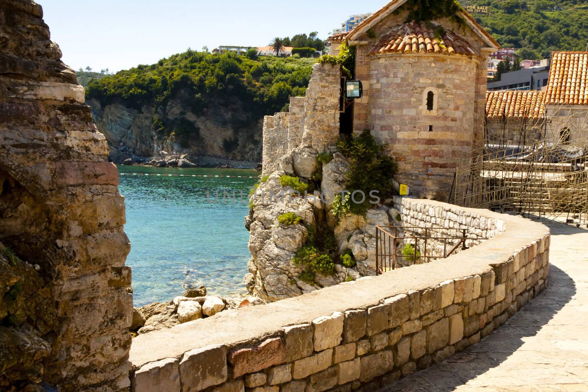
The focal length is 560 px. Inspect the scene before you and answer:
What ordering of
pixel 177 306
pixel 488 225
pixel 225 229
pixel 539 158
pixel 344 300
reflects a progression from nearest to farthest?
pixel 344 300
pixel 488 225
pixel 177 306
pixel 539 158
pixel 225 229

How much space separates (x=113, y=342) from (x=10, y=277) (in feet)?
2.61

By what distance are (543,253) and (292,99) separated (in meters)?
14.2

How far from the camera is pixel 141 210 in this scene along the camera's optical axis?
45395 mm

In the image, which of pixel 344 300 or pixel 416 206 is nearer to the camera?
pixel 344 300

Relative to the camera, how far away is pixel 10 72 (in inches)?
121

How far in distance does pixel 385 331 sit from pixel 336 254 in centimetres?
1016

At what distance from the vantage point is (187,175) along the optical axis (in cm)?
7151

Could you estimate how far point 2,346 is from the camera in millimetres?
2701

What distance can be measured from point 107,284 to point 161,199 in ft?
160

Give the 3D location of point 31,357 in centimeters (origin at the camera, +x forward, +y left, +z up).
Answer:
(285, 133, -82)

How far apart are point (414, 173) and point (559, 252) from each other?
518cm

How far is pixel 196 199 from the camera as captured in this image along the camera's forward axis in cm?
5119

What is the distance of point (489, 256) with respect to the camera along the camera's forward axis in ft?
22.2

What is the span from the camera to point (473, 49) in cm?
1651

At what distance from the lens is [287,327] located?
4123mm

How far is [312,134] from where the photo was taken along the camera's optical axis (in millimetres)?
16483

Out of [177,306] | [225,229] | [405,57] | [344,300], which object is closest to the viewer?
[344,300]

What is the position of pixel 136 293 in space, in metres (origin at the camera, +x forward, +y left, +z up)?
(21.53, 6.02, -3.73)

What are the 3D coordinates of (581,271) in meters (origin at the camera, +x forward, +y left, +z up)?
(9.24, -4.69, -1.24)

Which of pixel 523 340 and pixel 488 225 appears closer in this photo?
pixel 523 340

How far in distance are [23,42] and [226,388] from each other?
2464 millimetres
